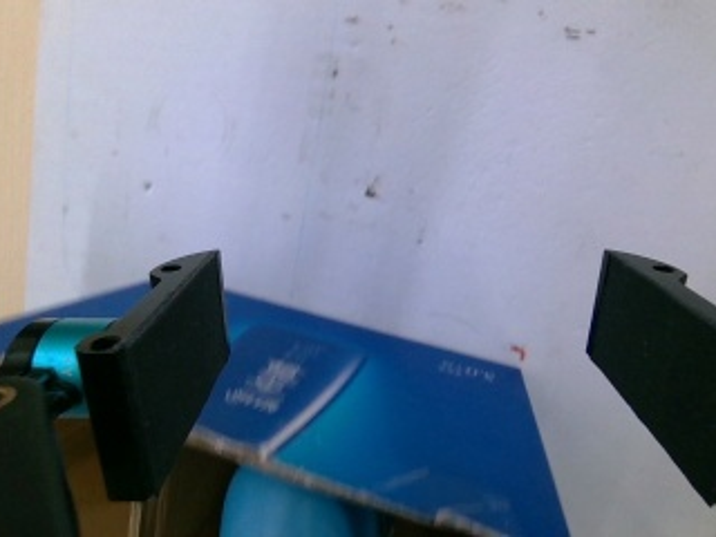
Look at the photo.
Q: Could you figure out which of the carton near column 385, row 412 and the surface at column 410, row 130 is farther away?
A: surface at column 410, row 130
Q: For the surface at column 265, row 242 and the surface at column 515, row 88, which is farther from the camera?
A: surface at column 265, row 242
Q: What's the as-the-crow-flies distance from the surface at column 522, row 79 to the carton near column 385, row 412? Report lengths in inches.
A: 8.0
Q: If you measured from the camera, would the surface at column 189, row 108 or the surface at column 363, row 488 be closer?
A: surface at column 363, row 488
Q: Is the camera more than 4.9 inches away from the surface at column 522, row 79?
A: Yes.
